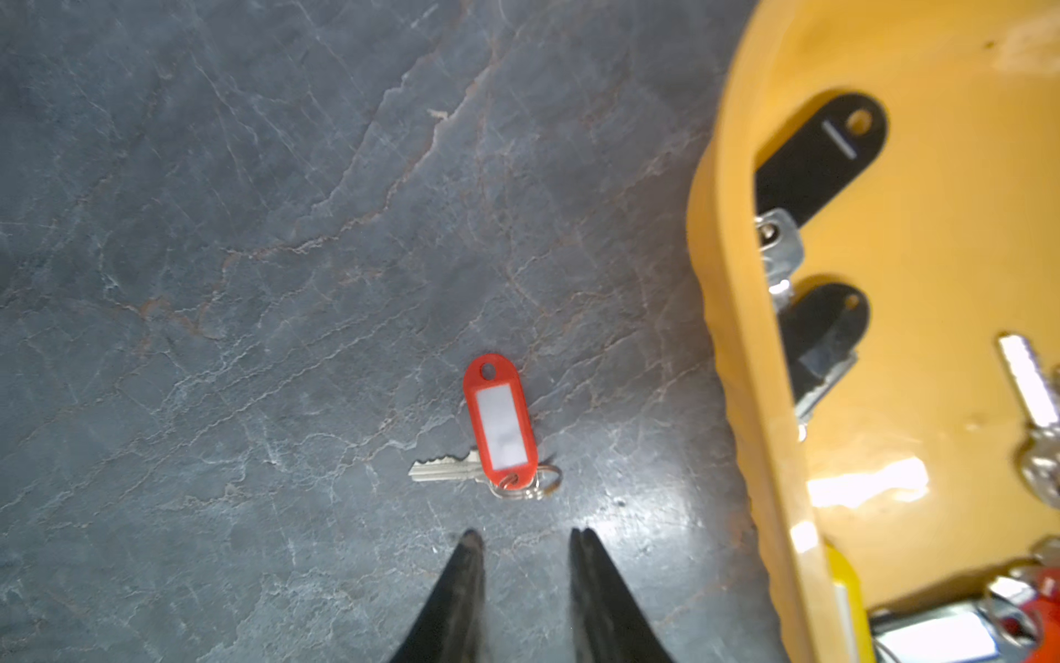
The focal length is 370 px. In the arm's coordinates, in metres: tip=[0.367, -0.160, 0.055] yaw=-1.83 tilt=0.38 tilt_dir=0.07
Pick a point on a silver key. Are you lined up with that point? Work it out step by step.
Silver key: pixel (450, 468)
Where the gripper would land: (542, 464)
Error right in the picture ≈ -0.036 m
Error up in the picture ≈ -0.004 m
Picture right, in the arm's axes = (cos(yaw), sin(yaw)) = (cos(-1.83), sin(-1.83)) = (-0.256, -0.967)
Picture up, in the arm's axes = (-sin(yaw), cos(yaw)) = (0.967, -0.256)
Move = error right × picture right + error up × picture up = -0.036 × (-0.256, -0.967) + (-0.004) × (0.967, -0.256) = (0.005, 0.036) m
New position = tip + move = (0.367, -0.160) + (0.005, 0.036) = (0.372, -0.124) m
Distance to move = √(0.005² + 0.036²) = 0.036 m
Lined up (within 0.02 m)? 0.036 ≥ 0.02, so no
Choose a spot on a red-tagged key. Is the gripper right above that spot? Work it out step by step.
Red-tagged key: pixel (494, 396)
Where the gripper would land: (542, 464)
Error right in the picture ≈ -0.018 m
Error up in the picture ≈ 0.024 m
Picture right, in the arm's axes = (cos(yaw), sin(yaw)) = (cos(-1.83), sin(-1.83)) = (-0.256, -0.967)
Picture up, in the arm's axes = (-sin(yaw), cos(yaw)) = (0.967, -0.256)
Move = error right × picture right + error up × picture up = -0.018 × (-0.256, -0.967) + 0.024 × (0.967, -0.256) = (0.028, 0.011) m
New position = tip + move = (0.367, -0.160) + (0.028, 0.011) = (0.395, -0.149) m
Distance to move = √(0.028² + 0.011²) = 0.030 m
Lined up (within 0.02 m)? 0.030 ≥ 0.02, so no
